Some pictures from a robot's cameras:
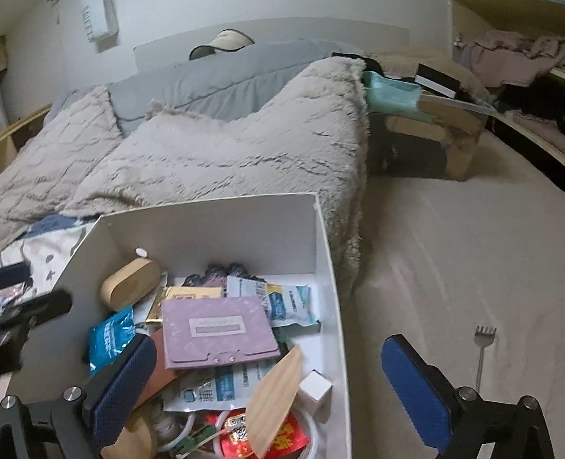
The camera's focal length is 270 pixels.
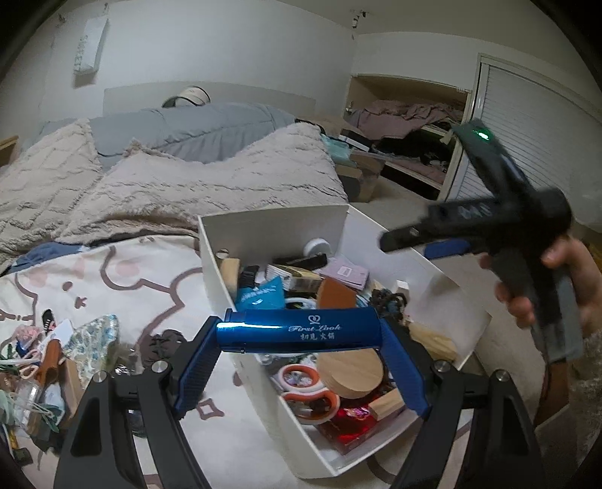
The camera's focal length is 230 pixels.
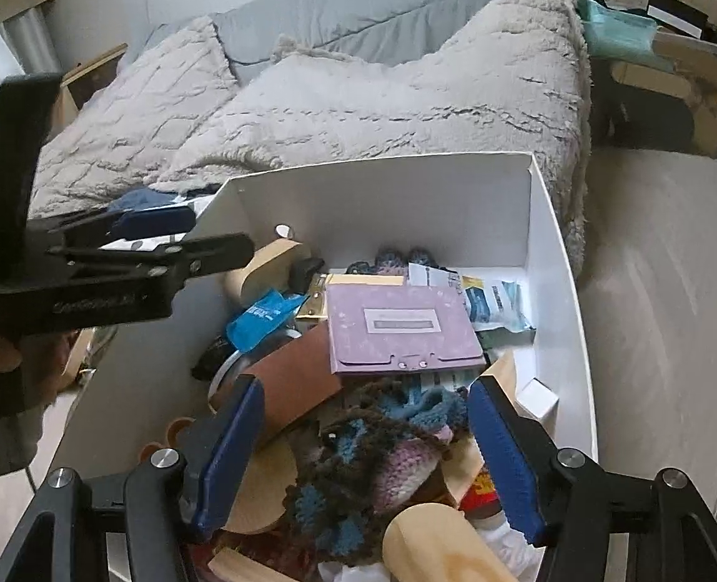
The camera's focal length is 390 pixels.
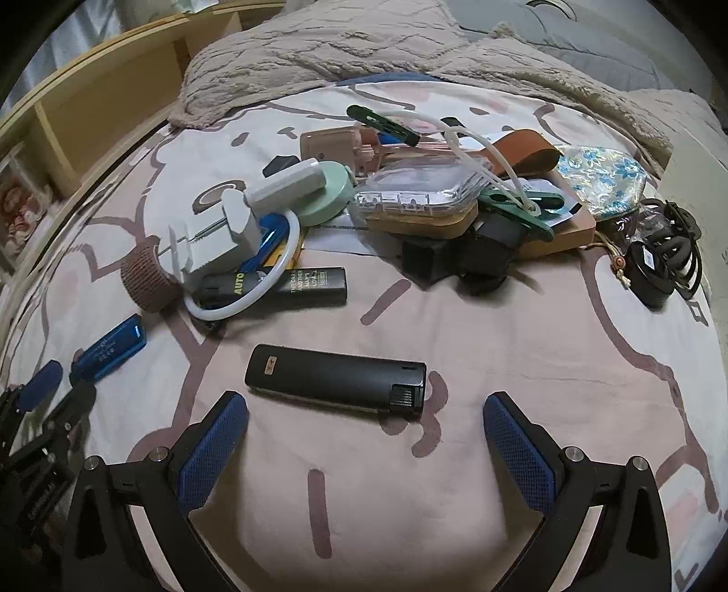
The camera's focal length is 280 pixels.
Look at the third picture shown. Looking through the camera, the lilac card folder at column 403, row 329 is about 236mm away.
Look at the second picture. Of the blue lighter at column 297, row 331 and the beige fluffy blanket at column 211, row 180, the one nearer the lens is the blue lighter.
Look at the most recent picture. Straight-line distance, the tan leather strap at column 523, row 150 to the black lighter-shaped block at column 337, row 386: 177mm.
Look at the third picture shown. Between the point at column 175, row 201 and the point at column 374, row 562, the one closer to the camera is the point at column 374, row 562.
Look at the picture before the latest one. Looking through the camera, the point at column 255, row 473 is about 187mm away.
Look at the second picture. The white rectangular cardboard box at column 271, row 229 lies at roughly 353mm from the camera.
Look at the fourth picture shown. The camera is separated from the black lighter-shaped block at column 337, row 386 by 108mm.
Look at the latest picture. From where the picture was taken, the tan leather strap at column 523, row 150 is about 138mm away.
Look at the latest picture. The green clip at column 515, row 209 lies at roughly 124mm from the camera.
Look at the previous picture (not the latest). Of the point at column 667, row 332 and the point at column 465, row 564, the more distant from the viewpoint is the point at column 667, row 332.
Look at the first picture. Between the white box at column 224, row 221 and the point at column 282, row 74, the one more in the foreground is the white box at column 224, row 221.
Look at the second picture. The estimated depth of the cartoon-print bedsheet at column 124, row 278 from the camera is 291mm.
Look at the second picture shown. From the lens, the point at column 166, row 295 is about 297mm away.
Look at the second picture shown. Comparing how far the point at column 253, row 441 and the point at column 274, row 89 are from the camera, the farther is the point at column 274, row 89.
